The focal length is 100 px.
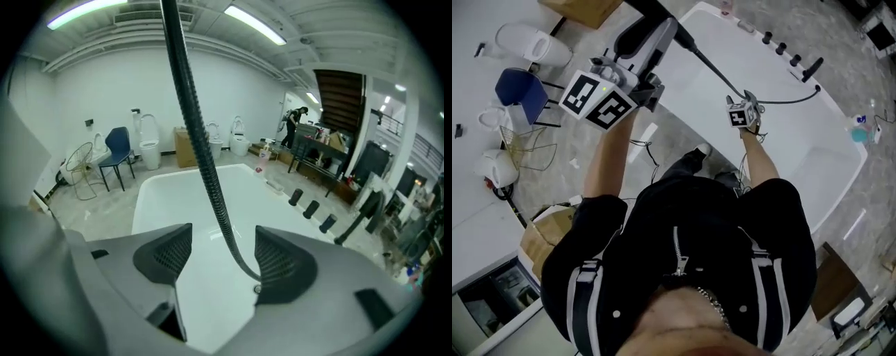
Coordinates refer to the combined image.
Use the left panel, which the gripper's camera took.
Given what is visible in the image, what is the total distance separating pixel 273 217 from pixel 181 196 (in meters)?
0.547

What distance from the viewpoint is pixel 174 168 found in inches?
71.53

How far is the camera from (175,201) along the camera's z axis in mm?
618

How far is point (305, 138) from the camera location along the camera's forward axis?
1637mm

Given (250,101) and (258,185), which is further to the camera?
(250,101)

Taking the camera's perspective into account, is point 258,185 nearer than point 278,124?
Yes

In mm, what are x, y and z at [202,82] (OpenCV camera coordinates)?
(-461, -2059, 1829)

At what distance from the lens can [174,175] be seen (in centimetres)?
60.6

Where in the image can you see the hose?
[197,139]

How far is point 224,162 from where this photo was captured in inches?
89.99

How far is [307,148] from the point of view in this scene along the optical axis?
2014 millimetres

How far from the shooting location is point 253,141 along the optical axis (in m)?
3.334

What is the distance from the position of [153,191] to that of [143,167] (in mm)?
1645

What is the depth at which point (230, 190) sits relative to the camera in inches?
27.46

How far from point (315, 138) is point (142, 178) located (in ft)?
11.660

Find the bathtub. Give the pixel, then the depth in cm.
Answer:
(174, 201), 61.2 cm

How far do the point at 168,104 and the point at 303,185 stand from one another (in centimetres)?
318.2

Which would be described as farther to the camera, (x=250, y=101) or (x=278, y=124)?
(x=278, y=124)

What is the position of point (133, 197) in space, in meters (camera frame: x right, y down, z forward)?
(-1.175, 0.287, 1.095)
